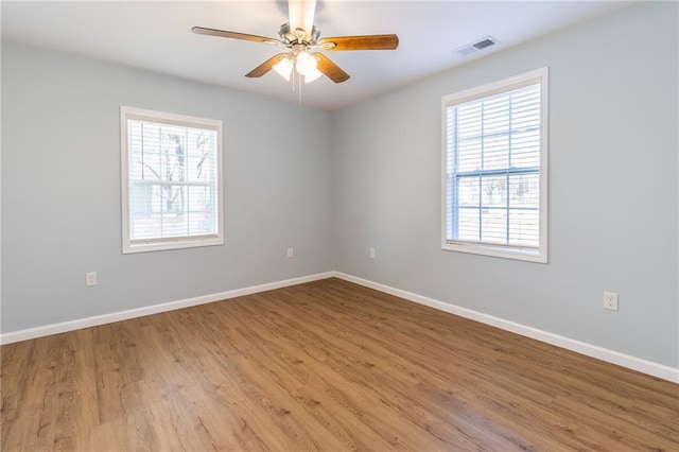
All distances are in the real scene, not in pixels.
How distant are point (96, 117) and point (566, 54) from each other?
410 cm

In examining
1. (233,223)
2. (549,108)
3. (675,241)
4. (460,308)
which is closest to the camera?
(675,241)

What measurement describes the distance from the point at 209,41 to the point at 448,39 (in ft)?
6.50

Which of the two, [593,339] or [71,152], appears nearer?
[593,339]

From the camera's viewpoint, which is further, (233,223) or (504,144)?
(233,223)

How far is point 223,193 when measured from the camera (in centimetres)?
391

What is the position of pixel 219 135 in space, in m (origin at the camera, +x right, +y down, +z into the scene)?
(-1.42, -1.07, 3.85)

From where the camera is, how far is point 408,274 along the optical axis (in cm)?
388

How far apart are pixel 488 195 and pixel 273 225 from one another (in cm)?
264

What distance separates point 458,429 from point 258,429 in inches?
41.4

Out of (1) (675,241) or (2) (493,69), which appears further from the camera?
(2) (493,69)

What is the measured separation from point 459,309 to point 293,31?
2877mm

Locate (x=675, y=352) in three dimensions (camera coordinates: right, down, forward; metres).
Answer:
(2.19, 0.83, 2.13)

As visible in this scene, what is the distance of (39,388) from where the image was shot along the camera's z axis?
207cm

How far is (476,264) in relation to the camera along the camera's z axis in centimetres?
320

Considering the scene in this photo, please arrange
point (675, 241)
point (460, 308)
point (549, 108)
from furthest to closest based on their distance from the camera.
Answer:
point (460, 308) > point (549, 108) > point (675, 241)

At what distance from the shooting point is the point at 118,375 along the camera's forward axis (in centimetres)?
224

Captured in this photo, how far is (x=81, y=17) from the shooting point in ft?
7.81

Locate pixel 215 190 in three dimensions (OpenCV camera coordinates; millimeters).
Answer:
(-1473, -424, 3895)

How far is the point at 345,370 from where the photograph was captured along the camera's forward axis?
7.54 ft

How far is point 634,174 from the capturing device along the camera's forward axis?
2.25 meters

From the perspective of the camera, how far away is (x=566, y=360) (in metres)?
2.42

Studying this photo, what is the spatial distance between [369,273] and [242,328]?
193 centimetres
